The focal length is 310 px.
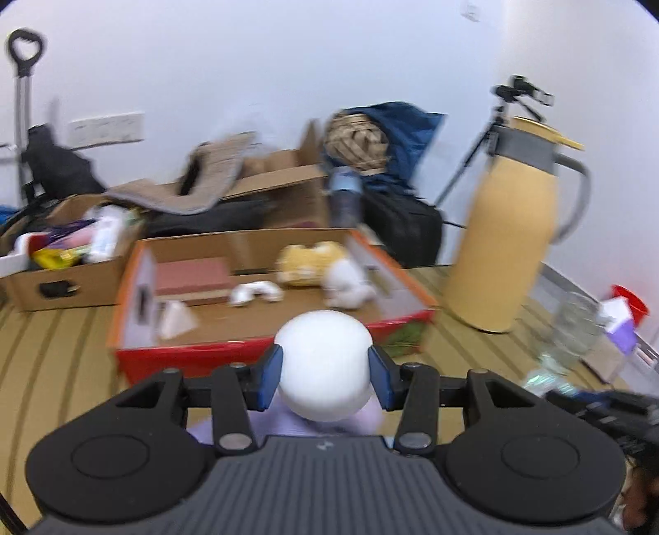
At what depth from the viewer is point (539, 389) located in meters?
0.20

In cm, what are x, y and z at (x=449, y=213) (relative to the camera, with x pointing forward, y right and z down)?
(129.5, 55.3, -28.5)

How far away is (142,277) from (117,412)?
32.7cm

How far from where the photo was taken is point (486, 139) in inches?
34.99

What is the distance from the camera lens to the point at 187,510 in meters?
0.04

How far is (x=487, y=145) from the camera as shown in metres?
0.92

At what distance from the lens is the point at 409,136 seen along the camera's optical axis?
0.85 m

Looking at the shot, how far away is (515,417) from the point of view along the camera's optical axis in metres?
0.06

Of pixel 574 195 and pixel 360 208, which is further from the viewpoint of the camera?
pixel 574 195

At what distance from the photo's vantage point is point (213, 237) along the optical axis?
0.42 m

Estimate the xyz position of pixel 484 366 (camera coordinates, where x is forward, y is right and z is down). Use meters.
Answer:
(0.353, 0.206, 0.118)

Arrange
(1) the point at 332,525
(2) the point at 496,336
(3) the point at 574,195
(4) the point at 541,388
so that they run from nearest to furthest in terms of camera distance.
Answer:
(1) the point at 332,525 → (4) the point at 541,388 → (2) the point at 496,336 → (3) the point at 574,195

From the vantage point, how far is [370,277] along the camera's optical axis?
0.45m

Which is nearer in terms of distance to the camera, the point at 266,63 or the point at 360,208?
the point at 360,208

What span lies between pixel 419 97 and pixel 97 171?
1153 mm

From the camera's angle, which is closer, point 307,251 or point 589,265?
point 307,251

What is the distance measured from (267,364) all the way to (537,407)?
97mm

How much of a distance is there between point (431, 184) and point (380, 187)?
435mm

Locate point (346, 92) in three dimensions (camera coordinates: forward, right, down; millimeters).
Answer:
(896, 62, -615)

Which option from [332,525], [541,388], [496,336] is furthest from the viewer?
[496,336]

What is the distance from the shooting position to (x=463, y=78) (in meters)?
1.00

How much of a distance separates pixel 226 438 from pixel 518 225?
16.08 inches

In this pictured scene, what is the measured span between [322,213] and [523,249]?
0.41 m
